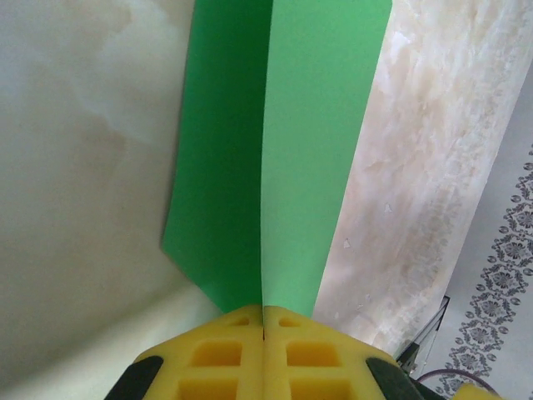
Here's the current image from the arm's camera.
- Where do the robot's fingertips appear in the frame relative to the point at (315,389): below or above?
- above
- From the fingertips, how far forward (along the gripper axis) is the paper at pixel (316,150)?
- 5.8 centimeters
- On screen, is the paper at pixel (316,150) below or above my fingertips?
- above
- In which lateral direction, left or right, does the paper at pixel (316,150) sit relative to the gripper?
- right
